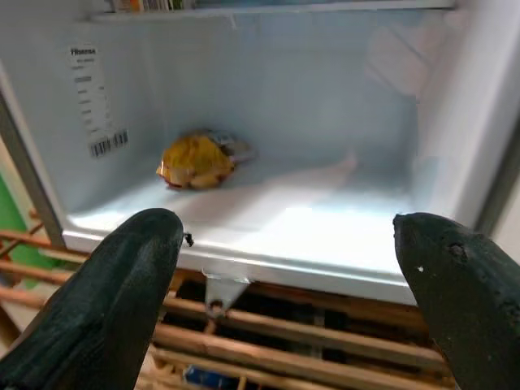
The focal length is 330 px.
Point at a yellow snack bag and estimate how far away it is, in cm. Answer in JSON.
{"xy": [197, 161], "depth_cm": 38.1}
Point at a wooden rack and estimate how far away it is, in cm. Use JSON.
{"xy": [292, 324], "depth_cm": 27.5}
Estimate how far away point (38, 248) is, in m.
0.387
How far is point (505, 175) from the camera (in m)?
0.187
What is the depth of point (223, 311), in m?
0.288
